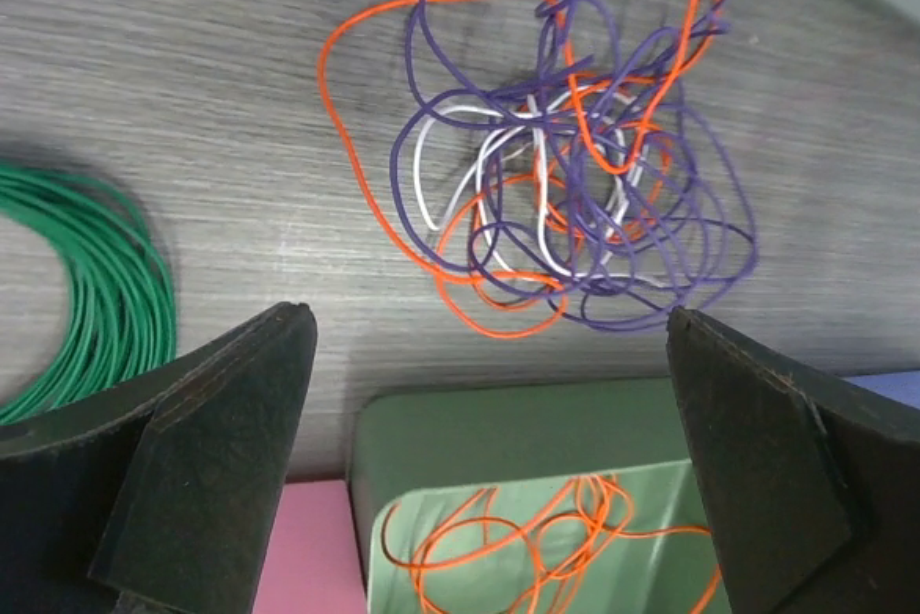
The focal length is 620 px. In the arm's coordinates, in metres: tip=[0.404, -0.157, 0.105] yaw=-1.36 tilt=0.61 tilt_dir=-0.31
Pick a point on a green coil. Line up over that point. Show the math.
Green coil: at (87, 269)
Going straight down, the gripper lands at: (413, 210)
Offset right in the picture ≈ -0.103 m
Offset up in the picture ≈ -0.005 m
Picture right, in the arm's axes = (cos(yaw), sin(yaw)) = (cos(-1.36), sin(-1.36)) = (0.209, -0.978)
Picture up, in the arm's axes = (-sin(yaw), cos(yaw)) = (0.978, 0.209)
Move = offset right × picture right + offset up × picture up = -0.103 × (0.209, -0.978) + (-0.005) × (0.978, 0.209) = (-0.026, 0.100) m
New position = tip + move = (0.404, -0.157) + (-0.026, 0.100) = (0.378, -0.057) m
Length of the move = √((-0.026)² + 0.100²) = 0.103 m
Lined up to begin with (within 0.02 m)? 0.103 ≥ 0.02, so no
